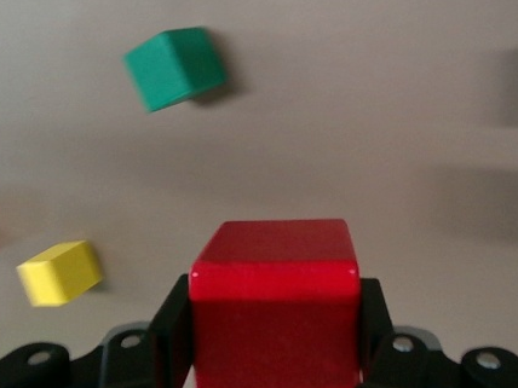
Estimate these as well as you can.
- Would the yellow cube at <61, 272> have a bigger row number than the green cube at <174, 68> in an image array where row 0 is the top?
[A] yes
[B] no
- A
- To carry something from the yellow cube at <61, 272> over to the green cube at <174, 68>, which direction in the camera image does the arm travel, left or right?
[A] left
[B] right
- B
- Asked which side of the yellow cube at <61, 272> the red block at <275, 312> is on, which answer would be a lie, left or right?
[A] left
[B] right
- A
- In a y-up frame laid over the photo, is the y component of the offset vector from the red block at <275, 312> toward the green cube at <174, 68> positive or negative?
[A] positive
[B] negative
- A
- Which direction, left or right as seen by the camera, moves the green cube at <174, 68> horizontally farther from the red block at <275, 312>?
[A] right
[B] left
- B
